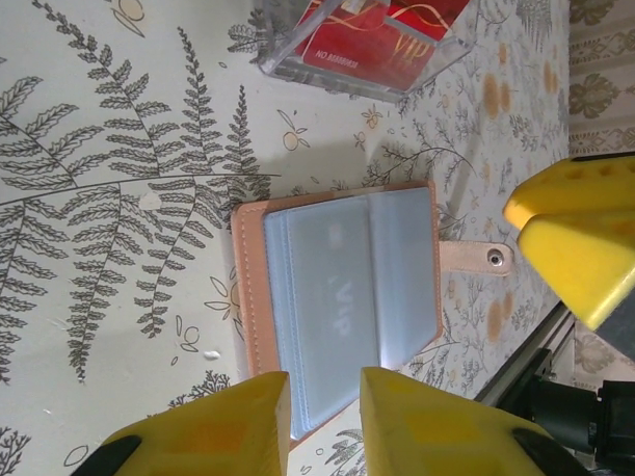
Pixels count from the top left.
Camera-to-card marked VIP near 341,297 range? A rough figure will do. 7in
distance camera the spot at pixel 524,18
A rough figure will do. 17in
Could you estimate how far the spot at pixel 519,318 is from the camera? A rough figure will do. 17in
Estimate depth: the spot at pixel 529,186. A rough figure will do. 6in
